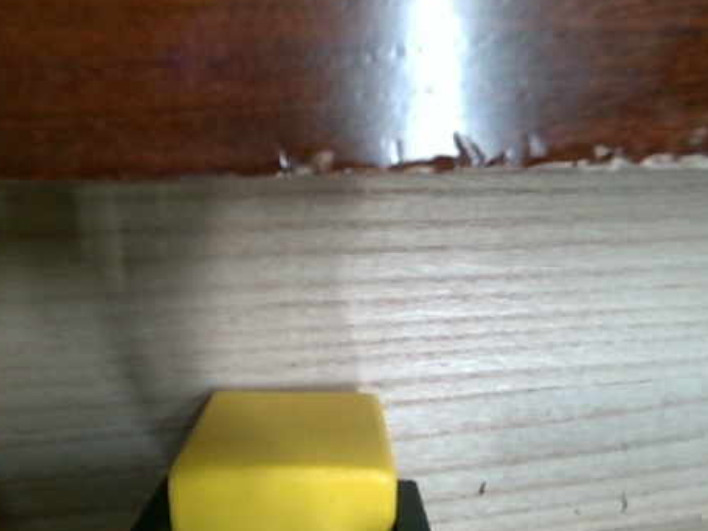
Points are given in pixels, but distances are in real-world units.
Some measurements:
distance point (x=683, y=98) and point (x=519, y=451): 13.0 cm
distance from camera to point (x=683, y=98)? 9.6 cm
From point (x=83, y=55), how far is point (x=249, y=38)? 2.2 cm
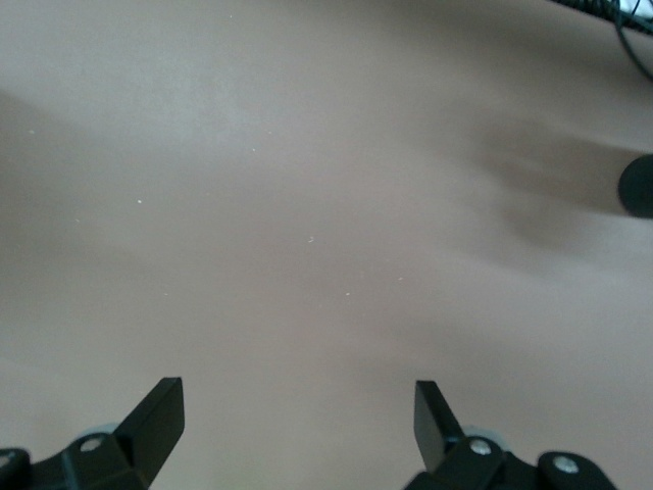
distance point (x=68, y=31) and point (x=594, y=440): 101.9 cm
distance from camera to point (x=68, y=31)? 56.5 cm
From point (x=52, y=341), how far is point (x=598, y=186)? 87.7 cm
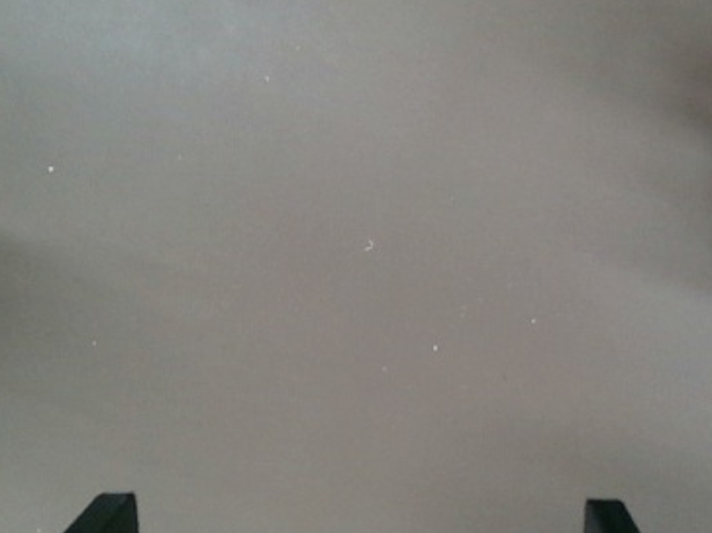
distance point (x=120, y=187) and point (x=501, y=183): 30.9 cm
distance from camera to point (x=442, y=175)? 60.9 cm
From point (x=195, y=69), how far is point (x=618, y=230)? 36.6 cm
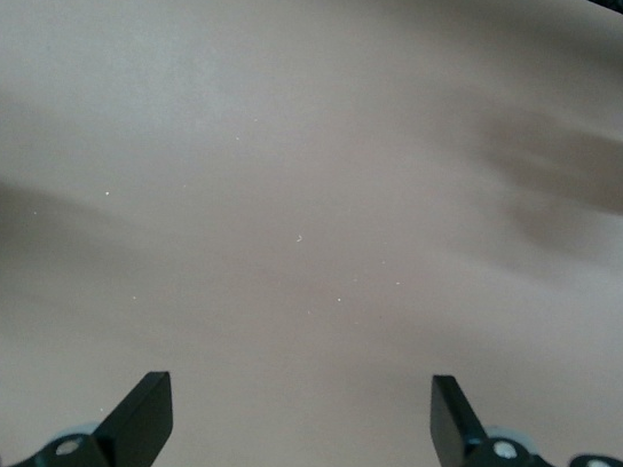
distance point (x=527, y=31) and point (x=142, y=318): 64.9 cm
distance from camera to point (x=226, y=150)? 59.6 cm
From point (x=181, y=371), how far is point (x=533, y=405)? 50.1 cm
